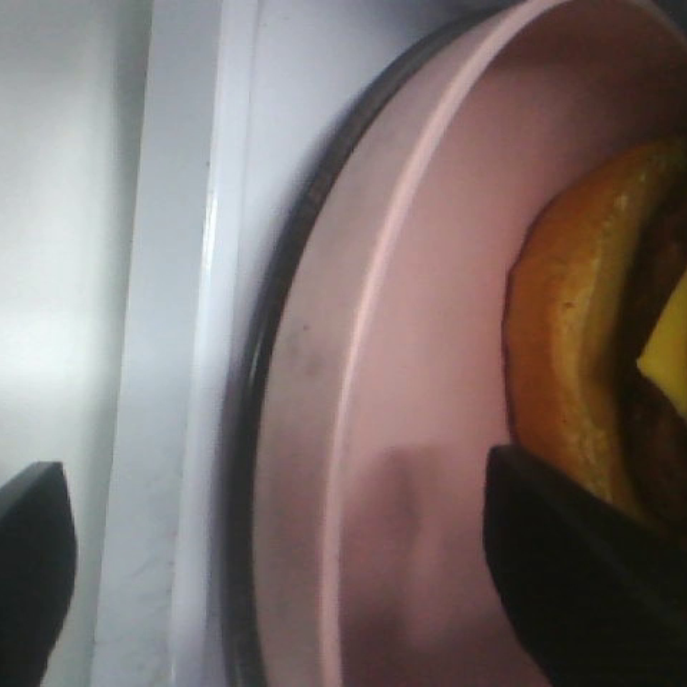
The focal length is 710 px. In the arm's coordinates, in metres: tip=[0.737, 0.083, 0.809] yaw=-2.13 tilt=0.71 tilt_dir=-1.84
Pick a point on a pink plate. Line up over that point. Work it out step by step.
Pink plate: pixel (384, 430)
Where the gripper would land: (229, 480)
Gap right in the picture ≈ 0.044 m
Gap up in the picture ≈ 0.000 m
Picture right, in the arm's axes = (cos(yaw), sin(yaw)) = (cos(-2.13), sin(-2.13)) = (-0.531, -0.848)
Picture up, in the arm's axes = (-sin(yaw), cos(yaw)) = (0.848, -0.531)
Move = gap right × picture right + gap up × picture up = 0.044 × (-0.531, -0.848) + 0.000 × (0.848, -0.531) = (-0.023, -0.037) m
New position = tip + move = (0.737, 0.083) + (-0.023, -0.037) = (0.714, 0.046) m
Distance to move = √((-0.023)² + (-0.037)²) = 0.044 m
Lined up to begin with (within 0.02 m)? 0.044 ≥ 0.02, so no
